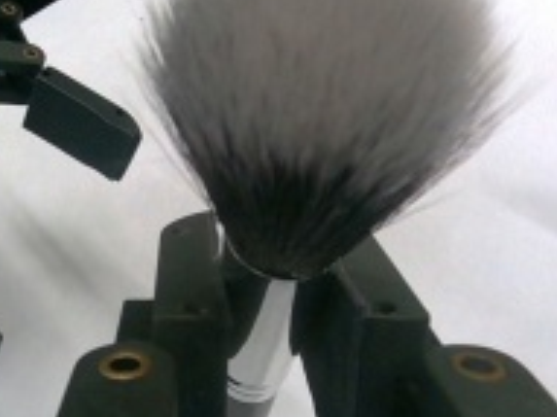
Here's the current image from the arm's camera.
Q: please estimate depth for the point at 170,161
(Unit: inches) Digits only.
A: 12.6
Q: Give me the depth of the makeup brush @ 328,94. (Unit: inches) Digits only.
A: 2.7
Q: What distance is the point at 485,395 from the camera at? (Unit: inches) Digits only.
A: 2.7
